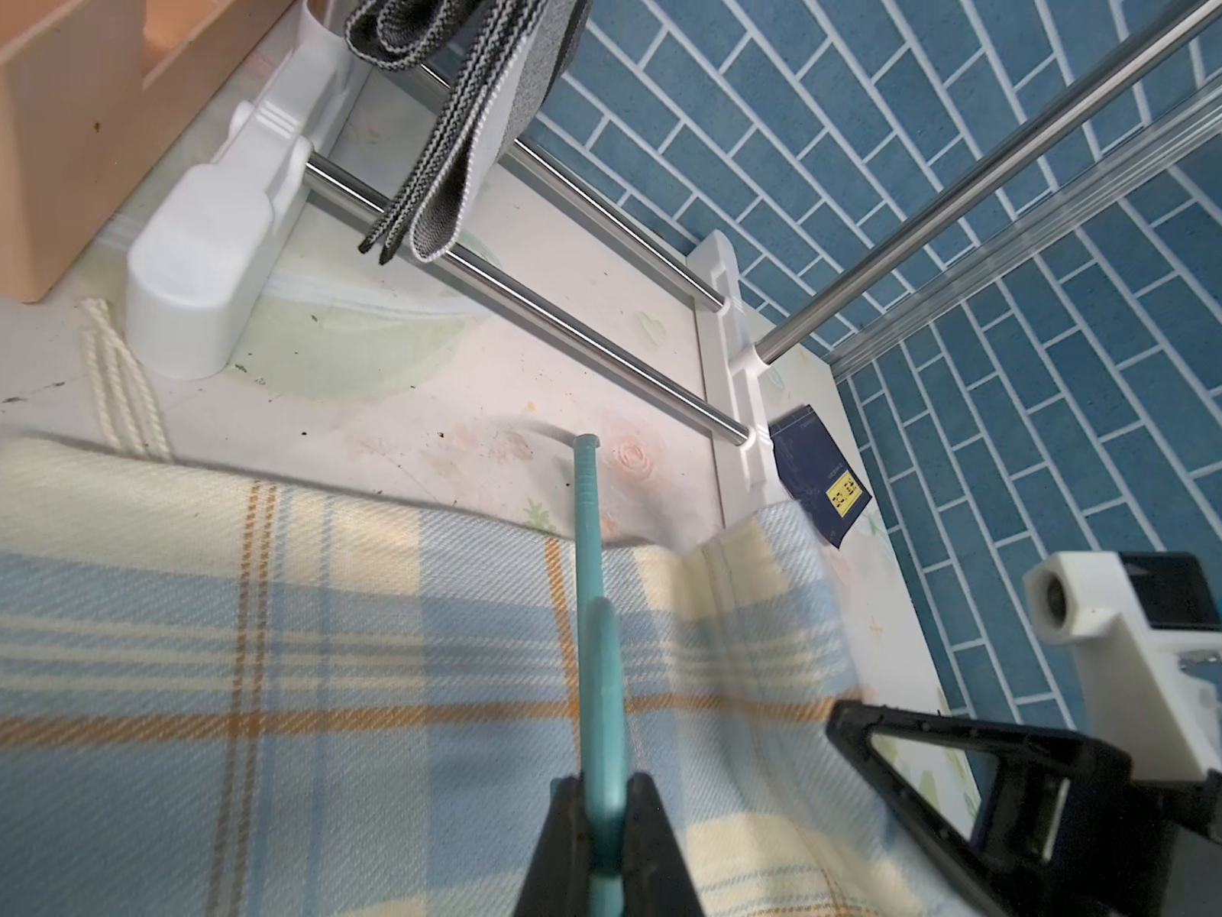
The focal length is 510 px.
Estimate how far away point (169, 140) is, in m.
0.24
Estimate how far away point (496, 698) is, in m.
0.22
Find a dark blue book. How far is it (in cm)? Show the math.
Pixel: (818, 479)
Edges: (780, 419), (851, 526)
Span in pixels = sqrt((851 - 780)^2 + (526 - 419)^2) = 128 px
Physical span ≈ 13.2 cm
Distance = focal length * physical span / span in pixels = 510 * 13.2 / 128 = 52.6 cm
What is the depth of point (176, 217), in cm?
19.3
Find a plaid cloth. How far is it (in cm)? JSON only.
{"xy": [233, 695], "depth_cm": 16.7}
